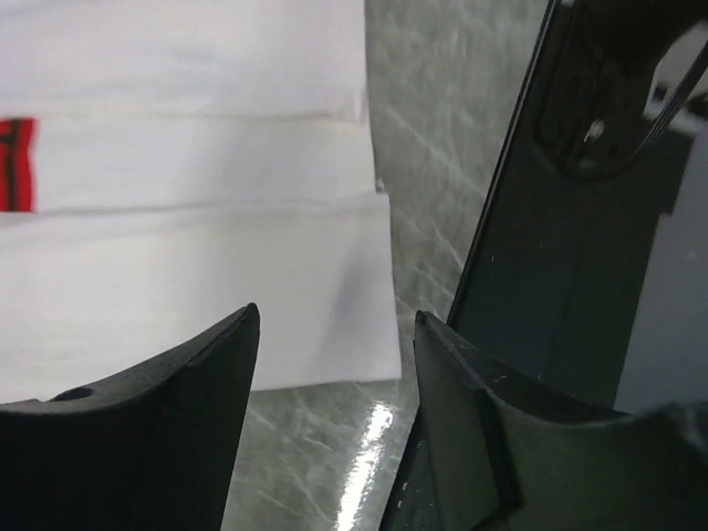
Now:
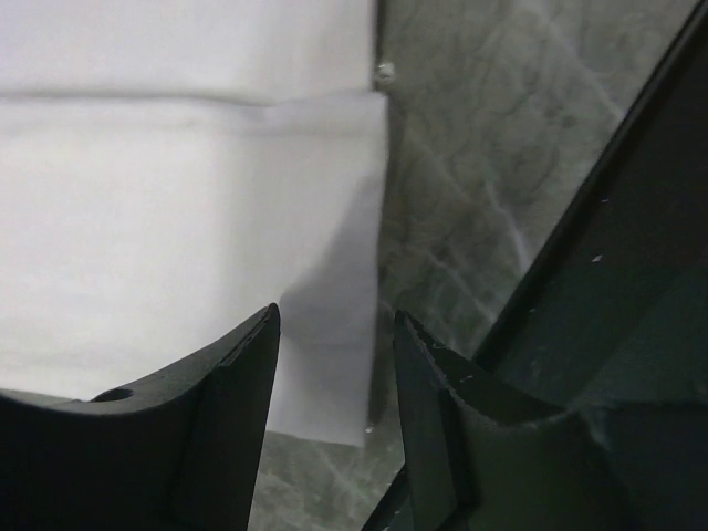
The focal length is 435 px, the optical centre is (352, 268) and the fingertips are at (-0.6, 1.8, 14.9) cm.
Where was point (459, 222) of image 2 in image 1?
[426, 250]
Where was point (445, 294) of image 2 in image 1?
[426, 288]
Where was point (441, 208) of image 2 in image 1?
[417, 244]
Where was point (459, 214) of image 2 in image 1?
[426, 246]
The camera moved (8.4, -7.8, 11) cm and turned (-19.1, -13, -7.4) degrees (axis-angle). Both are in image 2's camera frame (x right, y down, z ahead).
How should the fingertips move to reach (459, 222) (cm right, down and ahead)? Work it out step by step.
In image 1: (426, 250)
Lens distortion: small
Without the rotation = (426, 250) rotated by (19.1, 13, 7.4) degrees = (556, 108)
Shift in y = 108 - 222 = -114 px
Pixels from centre = 108 - 268 = -160 px
Depth = (focal length * move down - pixels from centre * move ahead) / shift = (435 * (-7.8) - (-160) * 11) / (-114) = (-3393 - (-1760)) / (-114) = -1633 / (-114) = 14.3 cm
Right of the camera = (x - centre x) * depth / focal length = (459 - 352) * 14.3 / 435 = 3.5 cm
Down from the camera = (y - centre y) * depth / focal length = (222 - 268) * 14.3 / 435 = -1.5 cm
From the fingertips = (right, down, depth) - fingertips = (3.5, -1.5, 14.3) - (-0.6, 1.8, 14.9) = (4.1, -3.3, -0.6) cm
Between the fingers? no
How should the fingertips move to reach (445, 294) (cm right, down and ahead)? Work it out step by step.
In image 1: (426, 288)
Lens distortion: small
Without the rotation = (426, 288) rotated by (19.1, 13, 7.4) degrees = (546, 153)
Shift in y = 153 - 294 = -141 px
Pixels from centre = 153 - 268 = -115 px
Depth = (focal length * move down - pixels from centre * move ahead) / shift = (435 * (-7.8) - (-115) * 11) / (-141) = (-3393 - (-1265)) / (-141) = -2128 / (-141) = 15.1 cm
Right of the camera = (x - centre x) * depth / focal length = (445 - 352) * 15.1 / 435 = 3.2 cm
Down from the camera = (y - centre y) * depth / focal length = (294 - 268) * 15.1 / 435 = 0.9 cm
From the fingertips = (right, down, depth) - fingertips = (3.2, 0.9, 15.1) - (-0.6, 1.8, 14.9) = (3.8, -0.9, 0.2) cm
Between the fingers? maybe
